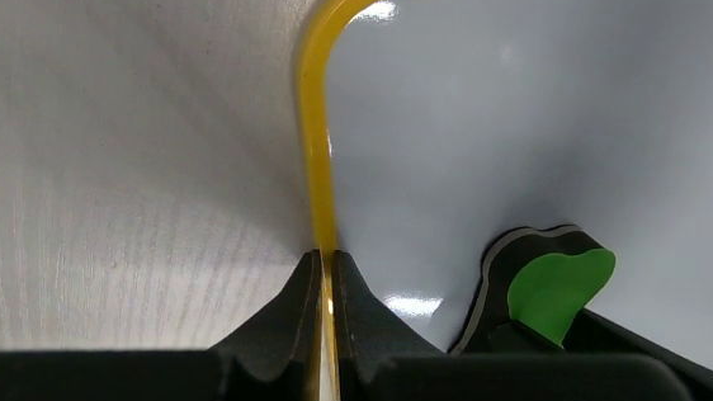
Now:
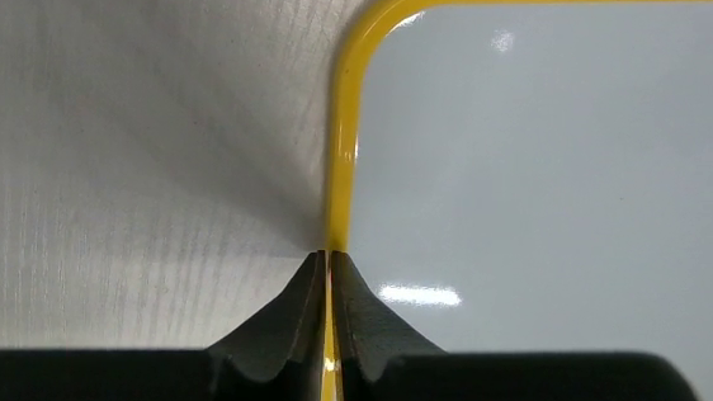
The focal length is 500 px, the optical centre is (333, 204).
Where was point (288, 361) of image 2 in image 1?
on the gripper
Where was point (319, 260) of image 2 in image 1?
on the gripper
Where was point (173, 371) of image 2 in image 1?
on the gripper
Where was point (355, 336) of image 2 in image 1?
on the gripper
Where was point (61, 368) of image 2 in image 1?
on the gripper
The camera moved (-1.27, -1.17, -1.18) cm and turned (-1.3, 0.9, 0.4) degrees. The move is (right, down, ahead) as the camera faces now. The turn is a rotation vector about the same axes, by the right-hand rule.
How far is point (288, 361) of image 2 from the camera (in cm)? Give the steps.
In image 1: it moves with the camera, so can't triangulate
Estimated depth: about 7.0 cm
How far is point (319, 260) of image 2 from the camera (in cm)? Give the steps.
In image 1: it moves with the camera, so can't triangulate
Estimated depth: about 13.4 cm
